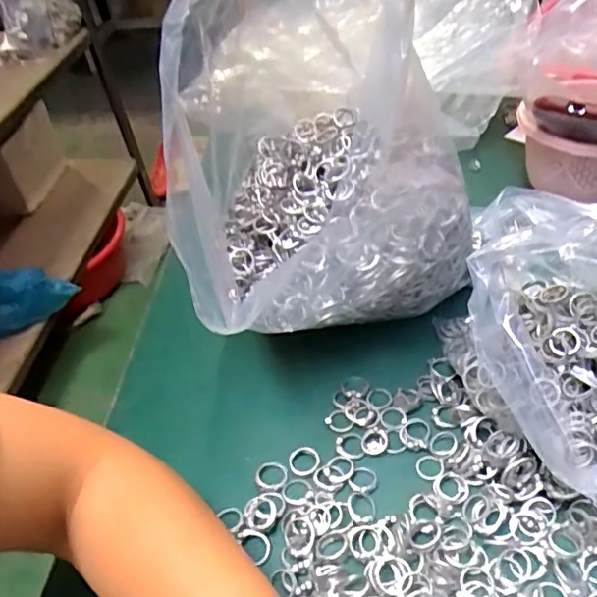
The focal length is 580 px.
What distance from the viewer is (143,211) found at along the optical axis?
70.80 inches

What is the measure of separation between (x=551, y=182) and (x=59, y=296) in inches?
41.97

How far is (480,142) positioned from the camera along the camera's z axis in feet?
2.212

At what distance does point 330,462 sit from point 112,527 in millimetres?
163

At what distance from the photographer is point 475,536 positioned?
1.154 ft

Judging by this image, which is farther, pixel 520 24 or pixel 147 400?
pixel 520 24

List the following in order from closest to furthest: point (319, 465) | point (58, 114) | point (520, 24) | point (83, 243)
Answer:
point (319, 465), point (520, 24), point (83, 243), point (58, 114)

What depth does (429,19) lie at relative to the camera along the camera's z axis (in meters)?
0.747

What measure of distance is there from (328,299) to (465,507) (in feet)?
0.548

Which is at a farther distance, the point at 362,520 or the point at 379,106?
the point at 379,106

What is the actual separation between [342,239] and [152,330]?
0.643 feet

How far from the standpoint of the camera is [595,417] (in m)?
0.354

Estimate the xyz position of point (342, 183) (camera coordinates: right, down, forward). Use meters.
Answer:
(0.032, -0.082, 0.423)

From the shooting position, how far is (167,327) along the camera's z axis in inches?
20.07

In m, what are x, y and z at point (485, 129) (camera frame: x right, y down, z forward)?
(0.214, -0.192, 0.672)

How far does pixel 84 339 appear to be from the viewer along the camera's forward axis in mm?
1543

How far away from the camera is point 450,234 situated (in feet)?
1.411

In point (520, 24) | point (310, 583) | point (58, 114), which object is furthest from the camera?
point (58, 114)

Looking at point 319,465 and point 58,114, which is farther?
point 58,114

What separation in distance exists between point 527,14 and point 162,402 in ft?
1.809

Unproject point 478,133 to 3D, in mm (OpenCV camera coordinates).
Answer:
(206, -188, 672)

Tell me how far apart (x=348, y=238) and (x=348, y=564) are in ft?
0.710

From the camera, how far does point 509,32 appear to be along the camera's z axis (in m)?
0.630
